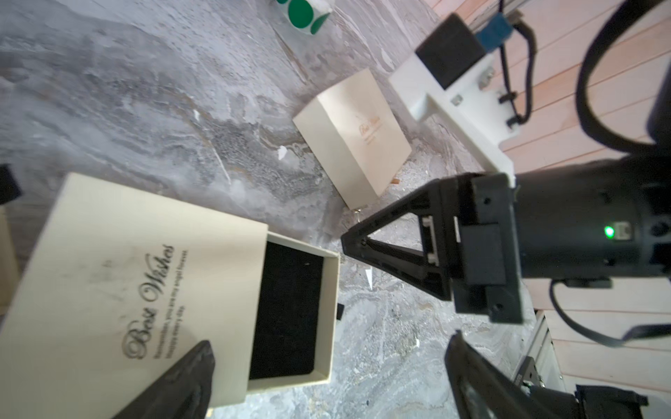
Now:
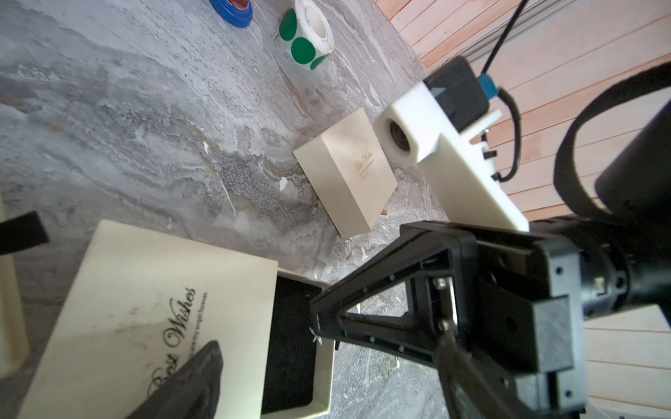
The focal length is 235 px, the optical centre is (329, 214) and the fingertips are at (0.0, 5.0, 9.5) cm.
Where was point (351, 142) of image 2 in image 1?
[354, 105]
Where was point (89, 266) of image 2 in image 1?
[58, 217]
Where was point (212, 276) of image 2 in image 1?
[192, 234]
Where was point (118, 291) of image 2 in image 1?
[89, 243]
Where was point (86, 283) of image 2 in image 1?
[55, 234]
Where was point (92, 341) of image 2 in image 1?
[64, 290]
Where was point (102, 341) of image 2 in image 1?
[74, 290]
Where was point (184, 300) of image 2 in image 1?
[161, 256]
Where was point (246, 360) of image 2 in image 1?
[232, 319]
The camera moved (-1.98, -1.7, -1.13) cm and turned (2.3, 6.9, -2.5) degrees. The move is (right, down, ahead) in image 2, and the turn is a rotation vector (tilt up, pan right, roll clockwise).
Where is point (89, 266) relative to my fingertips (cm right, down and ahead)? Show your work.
In image 1: (58, 217)
Lens distortion: small
Without the rotation = (58, 217) rotated by (-2.3, -6.9, 2.5) degrees = (-19, 213)
Shift in x = -19 - 89 = -108 px
Pixels from centre = -19 - 329 = -348 px
Depth = (focal length * move right - pixels from centre * move ahead) / shift = (235 * (-1.98) - (-348) * (-1.13)) / (-108) = (-465.3 - 393.24) / (-108) = -858.54 / (-108) = 7.9 cm
Right of the camera ≈ -8.1 cm
Down from the camera ≈ 1.6 cm
From the fingertips = (right, down, depth) - fingertips = (-8.1, 1.6, 7.9) - (0.0, 5.0, 9.5) = (-8.1, -3.4, -1.6) cm
Would the fingertips close on that exact spot? no
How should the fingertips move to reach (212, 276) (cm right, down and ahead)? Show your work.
In image 1: (192, 234)
Lens distortion: small
Without the rotation = (192, 234) rotated by (-2.3, -6.9, 2.5) degrees = (149, 238)
Shift in x = 149 - 212 = -63 px
Pixels from centre = 149 - 329 = -180 px
Depth = (focal length * move right - pixels from centre * move ahead) / shift = (235 * (-1.98) - (-180) * (-1.13)) / (-63) = (-465.3 - 203.4) / (-63) = -668.7 / (-63) = 10.6 cm
Right of the camera ≈ -5.3 cm
Down from the camera ≈ 2.6 cm
From the fingertips = (right, down, depth) - fingertips = (-5.3, 2.6, 10.6) - (0.0, 5.0, 9.5) = (-5.3, -2.4, 1.1) cm
Would the fingertips close on that exact spot? no
